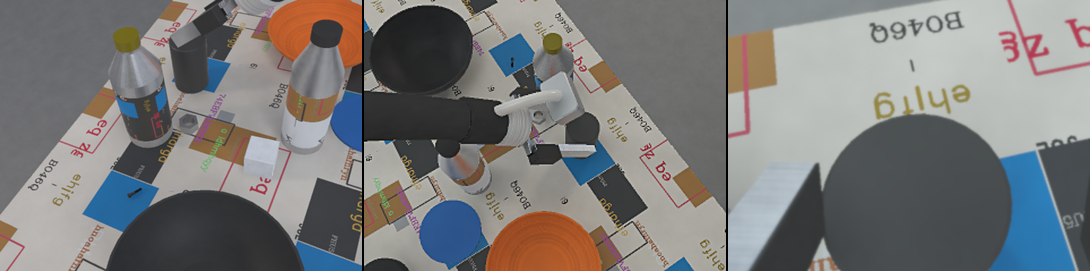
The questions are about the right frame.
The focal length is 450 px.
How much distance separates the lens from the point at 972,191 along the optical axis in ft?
0.426

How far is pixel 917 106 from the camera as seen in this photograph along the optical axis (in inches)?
9.31

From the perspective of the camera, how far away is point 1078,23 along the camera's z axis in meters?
0.249

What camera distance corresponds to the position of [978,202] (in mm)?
128

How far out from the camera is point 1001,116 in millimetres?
231

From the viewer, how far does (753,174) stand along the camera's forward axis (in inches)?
9.02

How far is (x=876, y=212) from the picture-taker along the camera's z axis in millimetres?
130
